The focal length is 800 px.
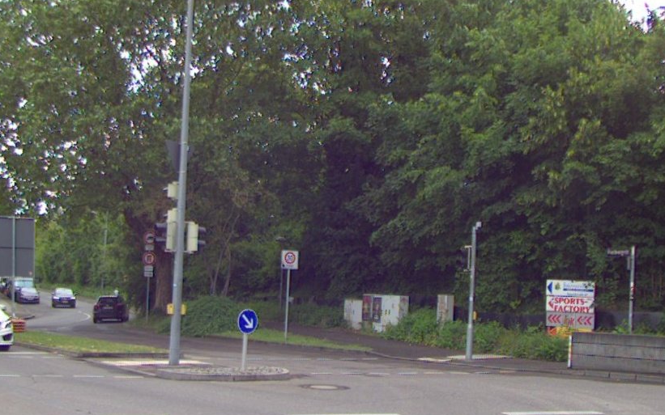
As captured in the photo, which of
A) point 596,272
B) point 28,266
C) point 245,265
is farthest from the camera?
point 245,265

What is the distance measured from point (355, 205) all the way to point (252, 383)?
21626 mm

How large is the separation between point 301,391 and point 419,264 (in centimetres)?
2158

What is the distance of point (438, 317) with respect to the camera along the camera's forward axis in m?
25.8

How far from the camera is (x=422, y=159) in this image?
85.8 ft

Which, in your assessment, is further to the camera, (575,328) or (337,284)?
(337,284)

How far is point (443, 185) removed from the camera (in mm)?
24073

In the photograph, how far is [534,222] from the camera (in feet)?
76.2

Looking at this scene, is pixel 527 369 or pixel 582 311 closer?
pixel 527 369

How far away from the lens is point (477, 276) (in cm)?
2540

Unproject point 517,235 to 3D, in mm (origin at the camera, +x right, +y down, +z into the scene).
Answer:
(5178, 825, 23392)

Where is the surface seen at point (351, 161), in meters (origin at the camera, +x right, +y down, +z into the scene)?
(0.76, -1.88, 35.35)

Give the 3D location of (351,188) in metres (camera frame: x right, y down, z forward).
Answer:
(0.75, -0.79, 35.26)

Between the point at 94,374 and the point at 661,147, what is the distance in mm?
15117

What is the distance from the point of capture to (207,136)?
32.3 metres

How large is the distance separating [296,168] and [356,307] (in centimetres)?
943

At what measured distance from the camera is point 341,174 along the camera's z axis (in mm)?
33085

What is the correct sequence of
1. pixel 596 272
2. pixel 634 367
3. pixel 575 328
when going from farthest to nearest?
pixel 596 272 > pixel 575 328 > pixel 634 367

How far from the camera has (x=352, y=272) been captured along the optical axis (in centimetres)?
3380

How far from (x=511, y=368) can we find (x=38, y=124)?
61.8 feet

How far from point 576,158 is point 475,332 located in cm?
559

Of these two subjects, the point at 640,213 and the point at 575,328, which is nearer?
the point at 575,328

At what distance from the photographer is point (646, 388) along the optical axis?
13.7 meters
